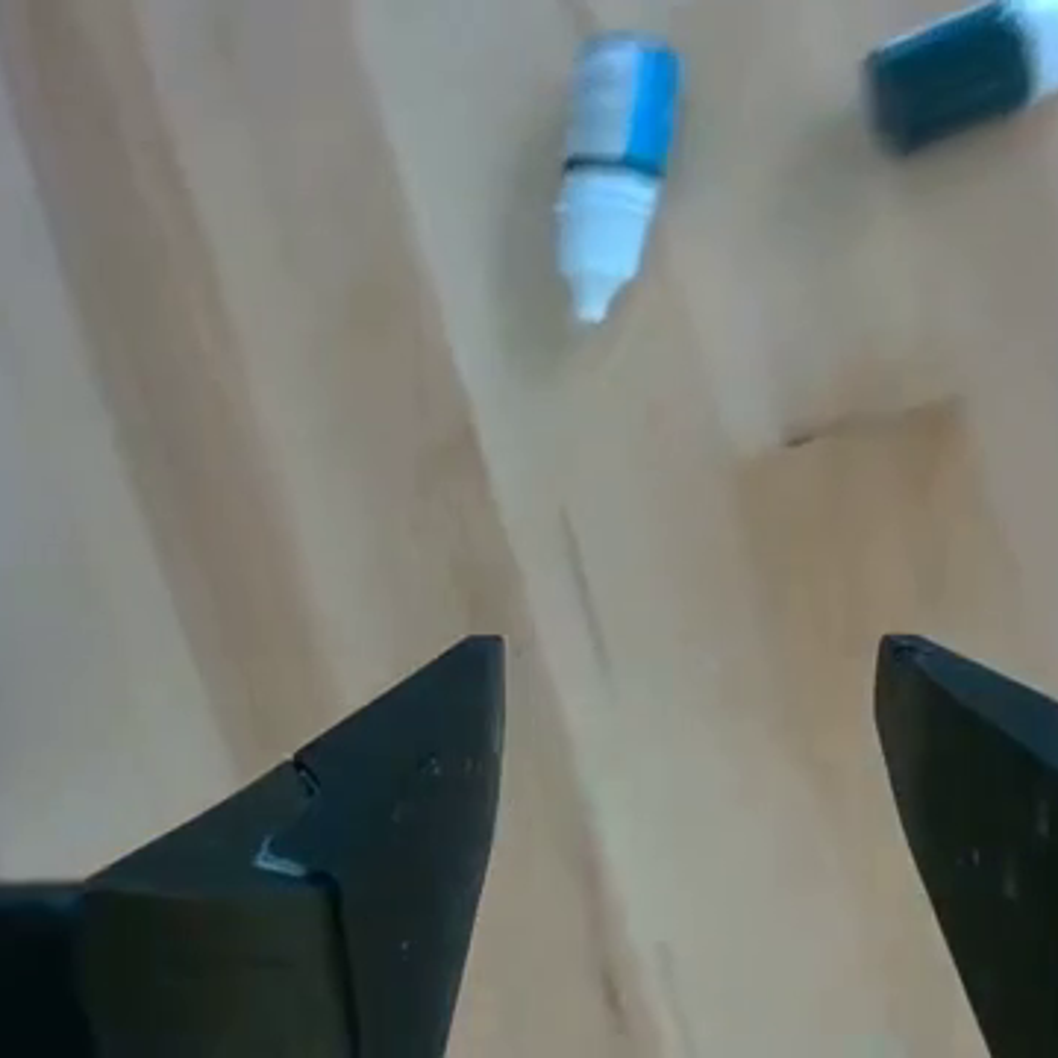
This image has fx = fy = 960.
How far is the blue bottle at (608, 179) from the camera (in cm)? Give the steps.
Actual size ≈ 1.8 cm
Edge pixels: (561, 172), (663, 189)
Size in pixels = √((663 - 561)² + (189 - 172)²) = 103 px
Distance = focal length · actual size / size in pixels = 960 · 1.8 / 103 = 16.8 cm
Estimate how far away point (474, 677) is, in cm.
9.2
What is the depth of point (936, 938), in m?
0.176
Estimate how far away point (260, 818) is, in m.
0.065
